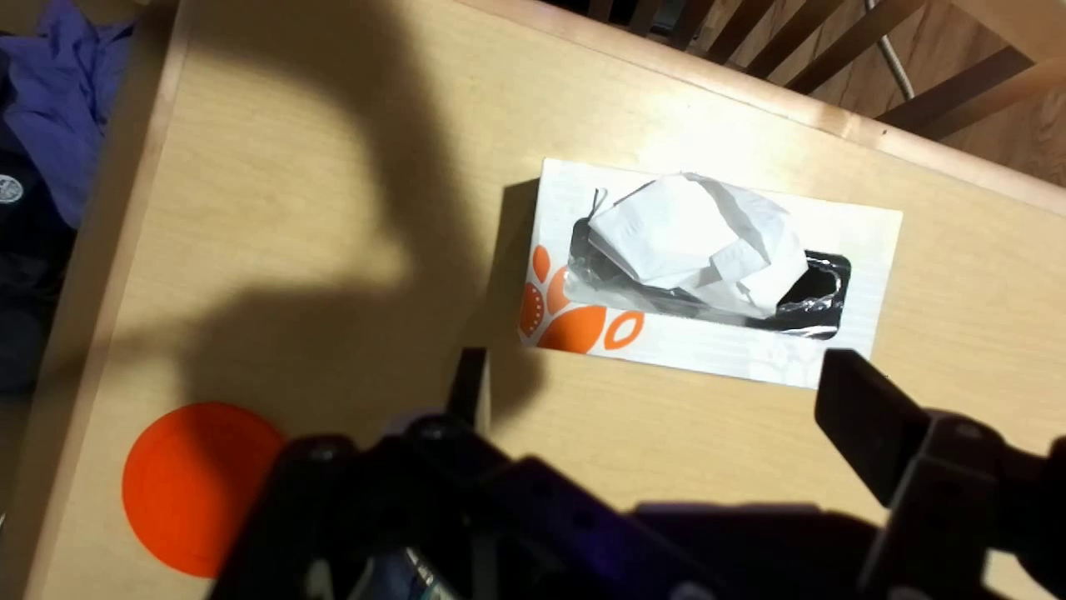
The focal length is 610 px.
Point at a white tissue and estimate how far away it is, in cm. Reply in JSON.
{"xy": [694, 234], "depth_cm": 34.4}
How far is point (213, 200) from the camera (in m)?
0.507
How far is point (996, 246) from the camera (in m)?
0.496
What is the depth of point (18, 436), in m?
0.727
